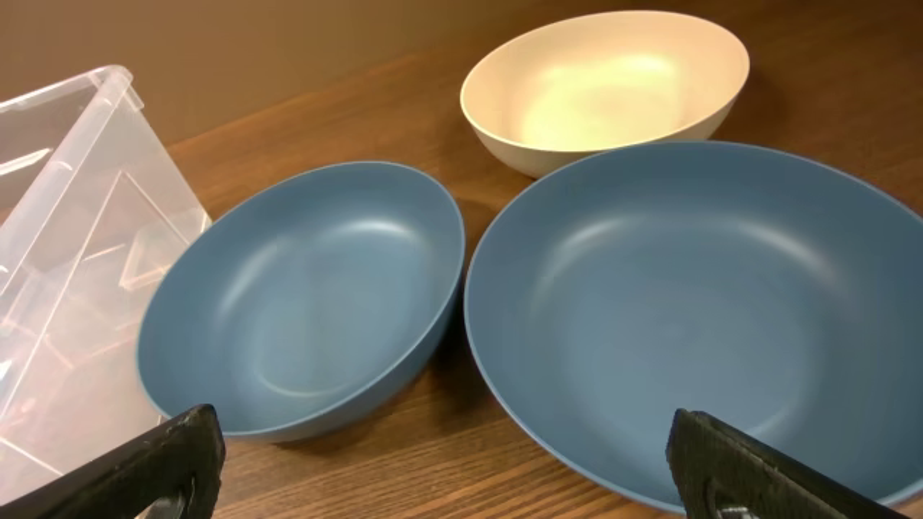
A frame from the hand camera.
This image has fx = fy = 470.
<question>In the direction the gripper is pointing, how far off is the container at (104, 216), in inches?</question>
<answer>about 7.4 in</answer>
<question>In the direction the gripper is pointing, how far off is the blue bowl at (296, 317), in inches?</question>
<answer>about 7.6 in</answer>
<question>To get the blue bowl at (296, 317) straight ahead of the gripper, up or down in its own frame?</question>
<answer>down</answer>
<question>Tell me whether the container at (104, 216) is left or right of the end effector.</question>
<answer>left</answer>
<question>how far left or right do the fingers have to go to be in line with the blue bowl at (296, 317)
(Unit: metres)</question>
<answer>left 0.108 m</answer>
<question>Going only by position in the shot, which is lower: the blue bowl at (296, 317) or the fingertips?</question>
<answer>the fingertips</answer>
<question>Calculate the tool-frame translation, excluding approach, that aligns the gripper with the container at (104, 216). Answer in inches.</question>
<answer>left 8.4 in and down 0.9 in</answer>
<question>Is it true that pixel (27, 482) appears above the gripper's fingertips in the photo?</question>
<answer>no</answer>
